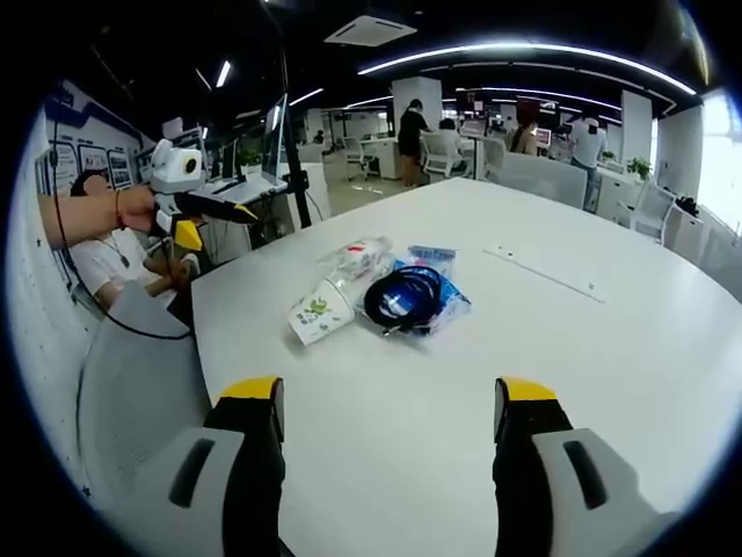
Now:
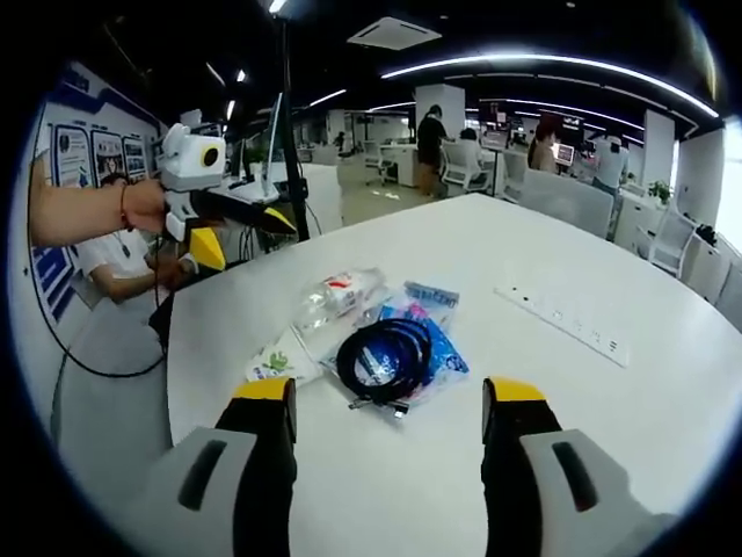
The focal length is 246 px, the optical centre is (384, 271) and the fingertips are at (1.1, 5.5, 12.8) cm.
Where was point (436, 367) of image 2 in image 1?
[446, 299]
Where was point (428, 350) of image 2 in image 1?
[438, 289]
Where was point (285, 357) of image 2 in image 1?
[325, 301]
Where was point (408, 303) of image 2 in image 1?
[414, 260]
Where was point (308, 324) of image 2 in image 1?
[335, 281]
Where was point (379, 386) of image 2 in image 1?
[404, 316]
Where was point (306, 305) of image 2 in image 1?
[330, 267]
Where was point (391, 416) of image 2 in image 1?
[415, 339]
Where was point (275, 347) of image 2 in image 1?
[314, 295]
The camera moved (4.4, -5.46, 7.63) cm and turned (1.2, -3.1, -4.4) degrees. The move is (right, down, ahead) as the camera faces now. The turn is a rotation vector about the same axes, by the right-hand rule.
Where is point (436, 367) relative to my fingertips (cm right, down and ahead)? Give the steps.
Match in image 1: (446, 299)
Lens distortion: too large to triangulate
Depth by eye ≈ 25.2 cm
Right of the camera ≈ 5.8 cm
Down from the camera ≈ 10.6 cm
Offset = (right, down, depth) - fingertips = (5.8, 10.6, 25.2) - (1.1, 5.5, 12.8) = (4.7, 5.1, 12.4) cm
Between the fingers? no
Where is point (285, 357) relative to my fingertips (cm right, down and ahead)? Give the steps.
Match in image 1: (325, 301)
Lens distortion: too large to triangulate
Depth by eye ≈ 24.3 cm
Right of the camera ≈ -10.8 cm
Down from the camera ≈ 9.5 cm
Offset = (right, down, depth) - fingertips = (-10.8, 9.5, 24.3) - (1.1, 5.5, 12.8) = (-11.9, 4.0, 11.5) cm
Between the fingers? no
